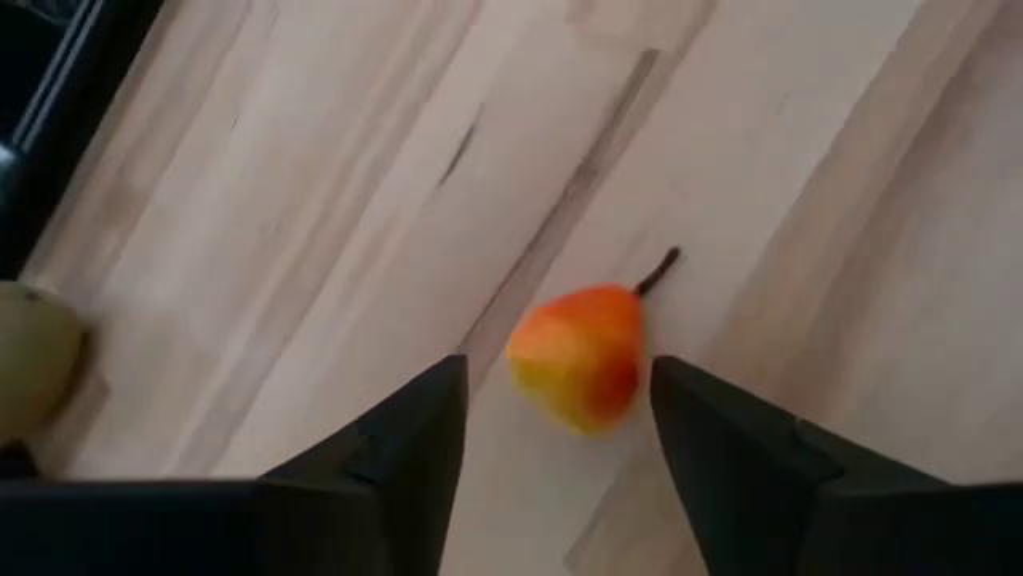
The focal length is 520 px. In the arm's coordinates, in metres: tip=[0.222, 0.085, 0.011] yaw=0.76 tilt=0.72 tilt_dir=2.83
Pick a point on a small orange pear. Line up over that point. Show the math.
Small orange pear: at (579, 352)
Going straight down, the gripper lands at: (567, 384)
Gap right in the image ≈ 0.003 m
Gap up in the image ≈ 0.007 m
Image right, in the arm's axes = (cos(yaw), sin(yaw)) = (cos(0.76), sin(0.76)) = (0.725, 0.689)
Image up, in the arm's axes = (-sin(yaw), cos(yaw)) = (-0.689, 0.725)
Move = gap right · image right + gap up · image up = 0.003 · (0.725, 0.689) + 0.007 · (-0.689, 0.725) = (-0.003, 0.007) m
Target = tip + move = (0.222, 0.085) + (-0.003, 0.007) = (0.219, 0.092) m
Distance to move = √((-0.003)² + 0.007²) = 0.008 m
Already lined up (within 0.02 m)? 0.008 < 0.02, so yes
